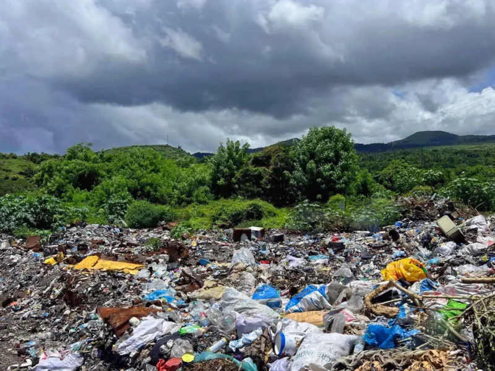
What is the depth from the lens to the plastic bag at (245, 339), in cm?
450.0
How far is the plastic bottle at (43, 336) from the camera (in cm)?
627.3
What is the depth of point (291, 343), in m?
4.22
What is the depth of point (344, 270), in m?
6.87
